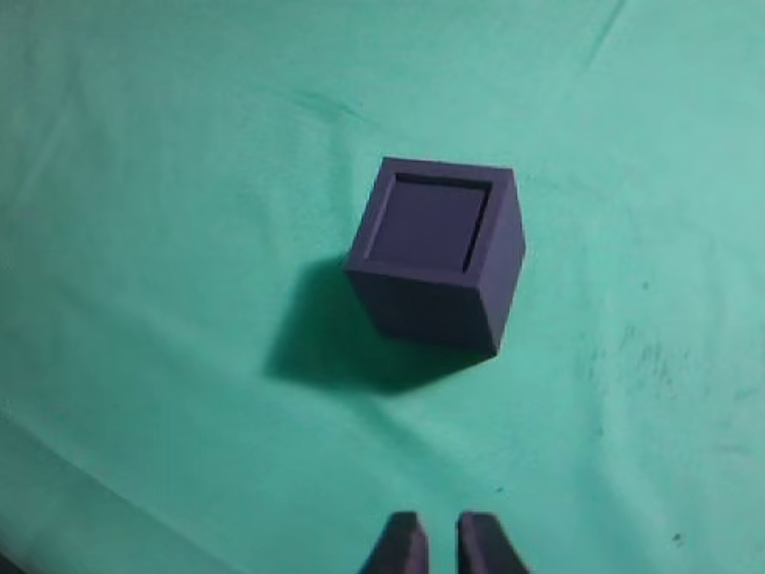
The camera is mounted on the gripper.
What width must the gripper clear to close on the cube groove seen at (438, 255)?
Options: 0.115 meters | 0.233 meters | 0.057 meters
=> 0.057 meters
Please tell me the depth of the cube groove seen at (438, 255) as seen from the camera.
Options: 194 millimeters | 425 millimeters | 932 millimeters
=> 425 millimeters
